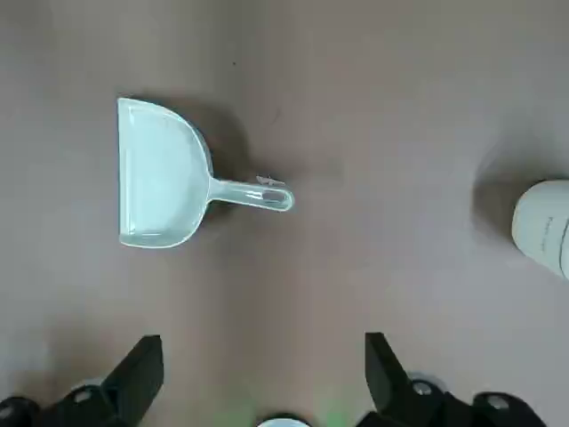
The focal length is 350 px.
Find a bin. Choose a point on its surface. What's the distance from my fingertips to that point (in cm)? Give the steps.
Where the fingertips would meet: pixel (266, 335), depth ~ 15.6 cm
Bin: pixel (542, 228), depth ~ 46.2 cm
Ahead = object depth - fingertip depth = 46.2 - 15.6 = 30.6 cm
Right of the fingertips ~ 35.7 cm
Down from the fingertips ~ -3.7 cm
Total distance = sqrt(ahead**2 + right**2 + down**2) = sqrt(30.6**2 + 35.7**2 + (-3.7)**2) = 47.2 cm
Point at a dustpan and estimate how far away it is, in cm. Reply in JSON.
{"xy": [165, 173], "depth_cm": 55.7}
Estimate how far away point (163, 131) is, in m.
0.542
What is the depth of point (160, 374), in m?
0.144
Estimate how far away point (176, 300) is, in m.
0.611
